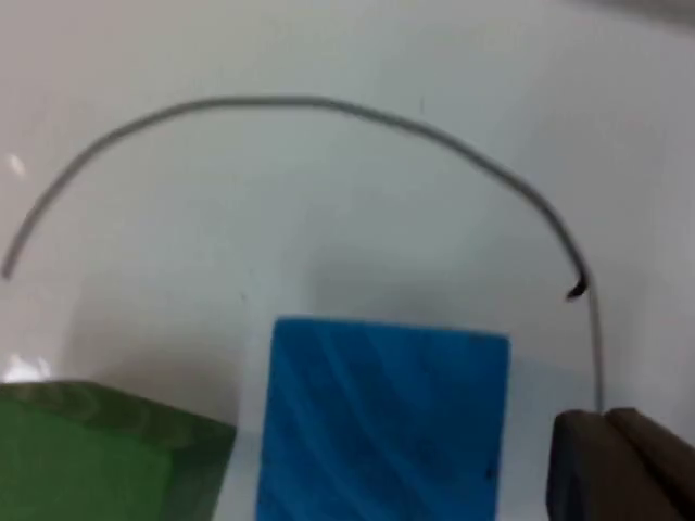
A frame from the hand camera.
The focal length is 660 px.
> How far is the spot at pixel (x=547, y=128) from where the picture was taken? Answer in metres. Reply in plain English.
The distance from the camera to the spot at pixel (x=547, y=128) comes out to 0.203 meters.
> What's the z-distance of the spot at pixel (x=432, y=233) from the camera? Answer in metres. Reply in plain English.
The depth of the spot at pixel (x=432, y=233) is 0.203 meters.
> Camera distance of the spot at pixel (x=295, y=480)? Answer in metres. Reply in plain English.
The photo places the spot at pixel (x=295, y=480) at a depth of 0.142 meters.
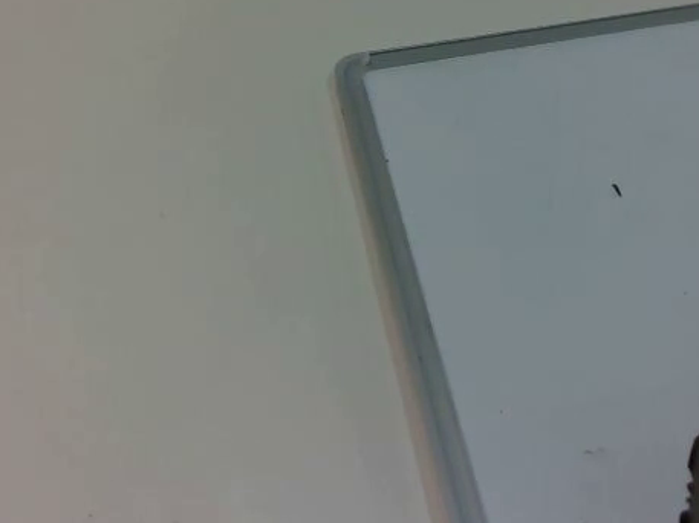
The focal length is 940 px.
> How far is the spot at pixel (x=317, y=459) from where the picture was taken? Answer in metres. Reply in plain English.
The distance from the camera to the spot at pixel (x=317, y=459) comes out to 0.420 meters.
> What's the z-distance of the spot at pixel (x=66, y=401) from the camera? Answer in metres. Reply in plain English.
The depth of the spot at pixel (x=66, y=401) is 0.445 meters.
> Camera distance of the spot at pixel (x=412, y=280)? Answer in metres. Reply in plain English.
The photo places the spot at pixel (x=412, y=280) at a depth of 0.482 meters.
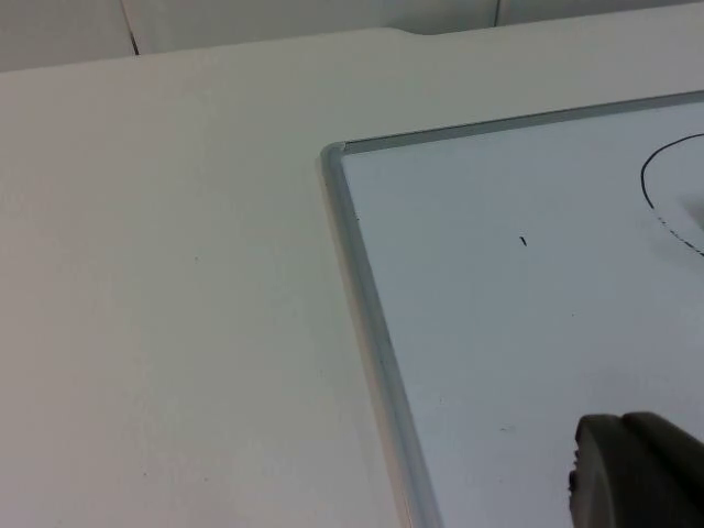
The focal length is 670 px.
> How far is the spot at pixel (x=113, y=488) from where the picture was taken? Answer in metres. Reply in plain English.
The distance from the camera to the spot at pixel (x=113, y=488) comes out to 0.396 meters.
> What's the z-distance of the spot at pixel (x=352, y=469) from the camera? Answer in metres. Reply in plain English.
The depth of the spot at pixel (x=352, y=469) is 0.402 meters.
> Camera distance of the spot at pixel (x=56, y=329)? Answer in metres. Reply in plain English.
The photo places the spot at pixel (x=56, y=329) at a depth of 0.472 meters.
